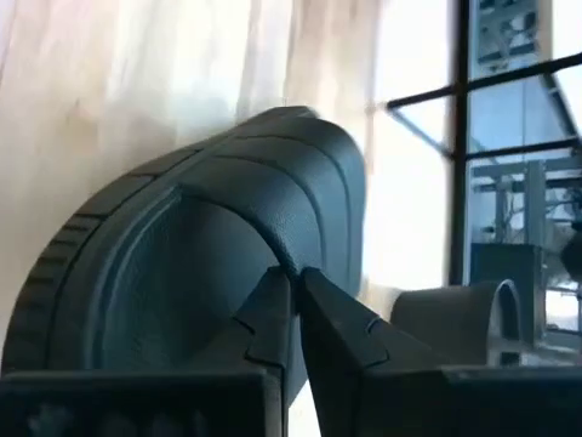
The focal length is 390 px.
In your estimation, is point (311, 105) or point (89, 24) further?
point (311, 105)

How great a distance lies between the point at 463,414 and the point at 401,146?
1.446 feet

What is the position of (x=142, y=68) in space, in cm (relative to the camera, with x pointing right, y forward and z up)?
(-8.2, 21.3, 8.3)

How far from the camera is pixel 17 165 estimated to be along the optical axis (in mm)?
165

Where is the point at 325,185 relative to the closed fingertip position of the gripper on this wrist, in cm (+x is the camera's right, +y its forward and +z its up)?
(0.8, 2.9, 2.9)

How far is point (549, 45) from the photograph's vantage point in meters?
0.33

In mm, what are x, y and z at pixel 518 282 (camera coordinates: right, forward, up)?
(1301, 2353, -365)

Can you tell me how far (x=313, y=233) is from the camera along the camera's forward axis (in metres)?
0.12

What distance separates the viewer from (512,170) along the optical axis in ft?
9.53

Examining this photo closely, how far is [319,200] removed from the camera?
0.13m

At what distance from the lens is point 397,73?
0.45 m

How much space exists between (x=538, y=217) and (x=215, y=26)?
2.90m

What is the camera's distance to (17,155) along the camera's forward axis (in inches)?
6.49

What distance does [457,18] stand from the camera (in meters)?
0.62

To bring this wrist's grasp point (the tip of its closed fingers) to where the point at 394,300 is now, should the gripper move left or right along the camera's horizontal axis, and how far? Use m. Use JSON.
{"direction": "right", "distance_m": 0.106}

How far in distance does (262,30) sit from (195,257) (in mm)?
217

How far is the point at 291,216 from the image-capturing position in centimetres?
11.0

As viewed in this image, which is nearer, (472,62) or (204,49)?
(204,49)

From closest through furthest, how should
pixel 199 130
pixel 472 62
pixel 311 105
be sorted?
pixel 199 130 → pixel 311 105 → pixel 472 62

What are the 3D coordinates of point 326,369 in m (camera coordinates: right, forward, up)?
(0.007, 0.080, -0.030)

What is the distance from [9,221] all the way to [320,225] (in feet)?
0.44

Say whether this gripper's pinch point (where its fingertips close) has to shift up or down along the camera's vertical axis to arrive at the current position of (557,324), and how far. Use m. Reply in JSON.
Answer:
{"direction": "down", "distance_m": 0.638}

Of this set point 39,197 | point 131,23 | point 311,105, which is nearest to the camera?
point 39,197

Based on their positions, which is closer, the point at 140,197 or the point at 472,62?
the point at 140,197

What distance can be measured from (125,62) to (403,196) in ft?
1.08

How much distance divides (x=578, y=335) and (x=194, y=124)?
2955 millimetres

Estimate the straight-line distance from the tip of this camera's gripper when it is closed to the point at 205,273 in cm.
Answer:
4.1
